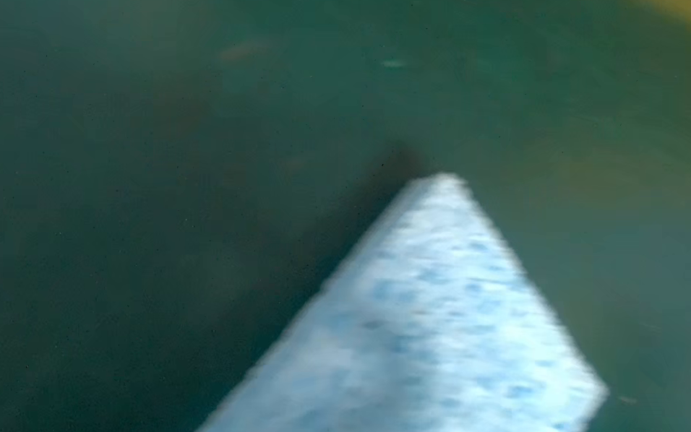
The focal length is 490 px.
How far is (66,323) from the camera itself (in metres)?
0.10

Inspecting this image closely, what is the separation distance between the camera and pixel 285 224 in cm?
12.0

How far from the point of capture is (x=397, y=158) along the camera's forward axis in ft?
0.45

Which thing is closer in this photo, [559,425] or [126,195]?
[126,195]

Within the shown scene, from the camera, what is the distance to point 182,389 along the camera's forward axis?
107 mm

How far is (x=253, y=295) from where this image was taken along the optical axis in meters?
0.12

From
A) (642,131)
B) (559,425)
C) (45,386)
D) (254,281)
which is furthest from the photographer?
(642,131)

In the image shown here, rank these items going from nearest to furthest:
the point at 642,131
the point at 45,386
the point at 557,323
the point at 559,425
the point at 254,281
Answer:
1. the point at 45,386
2. the point at 254,281
3. the point at 559,425
4. the point at 557,323
5. the point at 642,131

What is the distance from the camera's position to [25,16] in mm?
93

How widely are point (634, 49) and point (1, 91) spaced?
201 millimetres

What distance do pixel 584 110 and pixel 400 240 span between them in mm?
96

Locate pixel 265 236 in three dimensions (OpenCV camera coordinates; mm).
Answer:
(-20, 5, 118)

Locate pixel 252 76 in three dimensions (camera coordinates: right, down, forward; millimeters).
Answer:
(-24, -32, 117)

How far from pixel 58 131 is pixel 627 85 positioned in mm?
185

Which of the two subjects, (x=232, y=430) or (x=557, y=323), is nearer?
(x=232, y=430)

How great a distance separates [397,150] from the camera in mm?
137

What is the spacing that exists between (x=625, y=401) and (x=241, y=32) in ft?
0.54

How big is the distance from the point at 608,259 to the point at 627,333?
24 millimetres

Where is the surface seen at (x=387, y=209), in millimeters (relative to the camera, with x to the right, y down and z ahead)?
(10, -1, 135)

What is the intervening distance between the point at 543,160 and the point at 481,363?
0.07 meters

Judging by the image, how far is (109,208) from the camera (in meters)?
0.10

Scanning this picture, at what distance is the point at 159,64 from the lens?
106 mm

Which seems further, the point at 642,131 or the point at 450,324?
the point at 642,131
